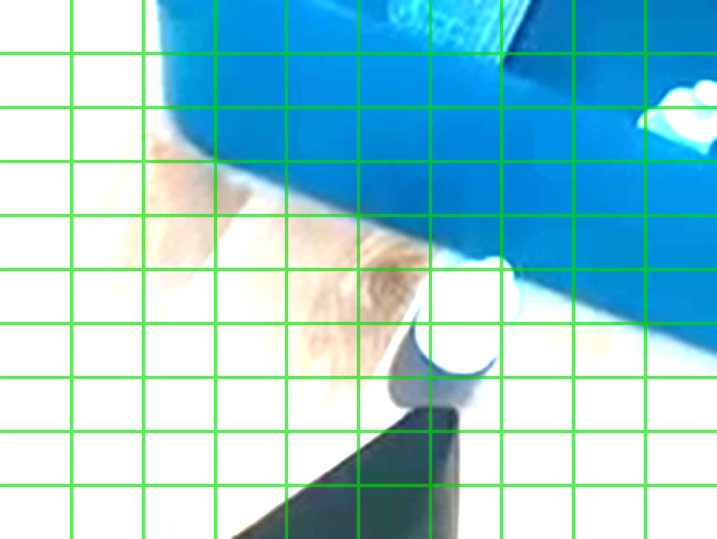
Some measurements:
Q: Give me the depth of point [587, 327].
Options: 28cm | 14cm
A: 28cm
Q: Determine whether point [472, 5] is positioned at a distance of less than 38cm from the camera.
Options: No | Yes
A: Yes
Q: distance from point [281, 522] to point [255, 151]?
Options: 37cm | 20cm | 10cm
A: 20cm
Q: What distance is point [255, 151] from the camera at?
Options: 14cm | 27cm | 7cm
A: 27cm
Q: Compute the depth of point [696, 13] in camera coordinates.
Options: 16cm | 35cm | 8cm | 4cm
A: 35cm
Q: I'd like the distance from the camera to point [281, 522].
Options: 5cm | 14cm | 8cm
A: 8cm
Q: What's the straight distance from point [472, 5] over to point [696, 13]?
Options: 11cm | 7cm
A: 11cm
